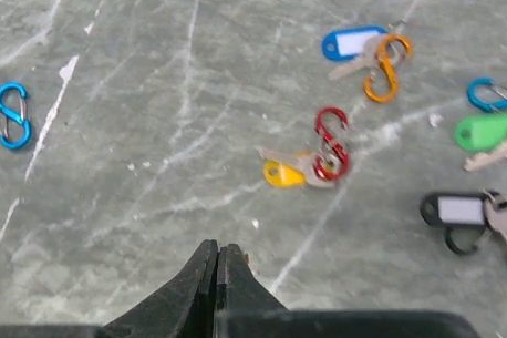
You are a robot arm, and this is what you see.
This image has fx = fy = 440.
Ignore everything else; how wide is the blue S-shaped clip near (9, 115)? 0.8 inches
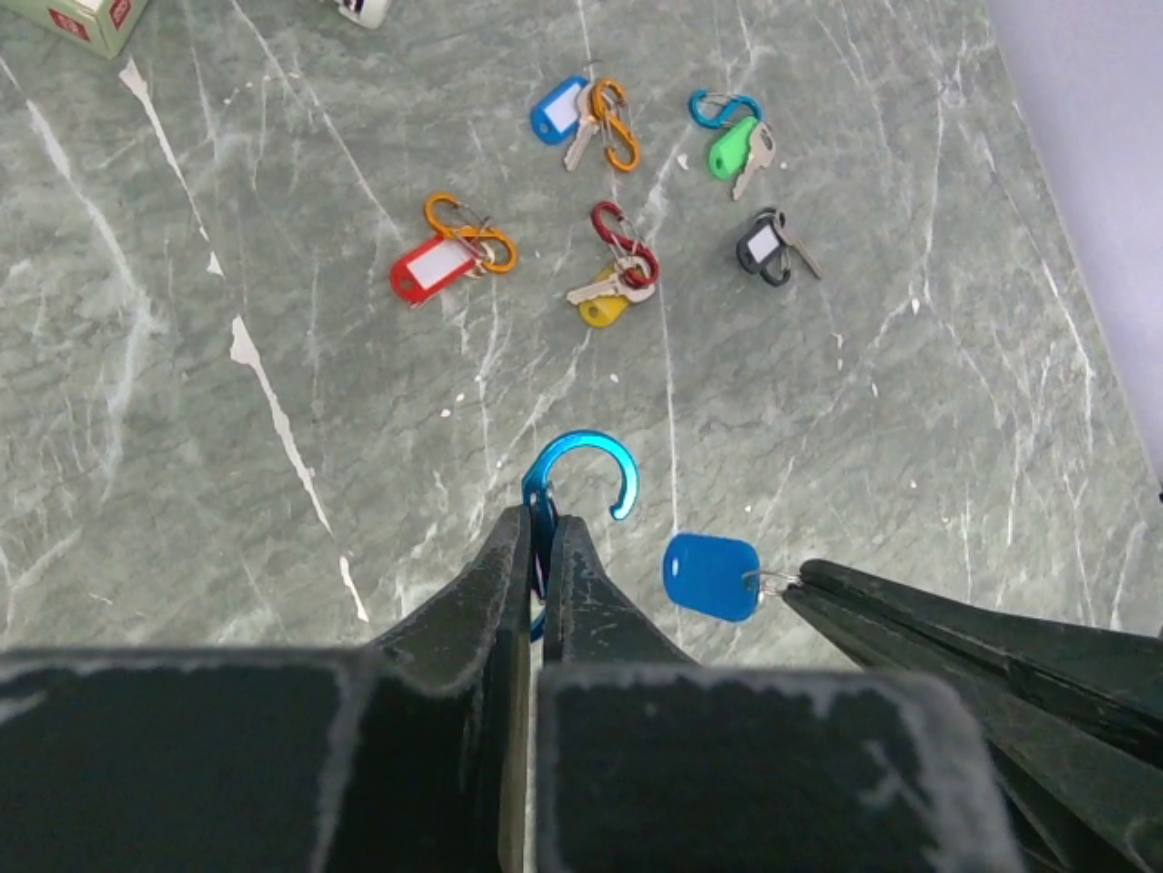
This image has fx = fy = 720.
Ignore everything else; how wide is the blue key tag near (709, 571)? 0.8 inches
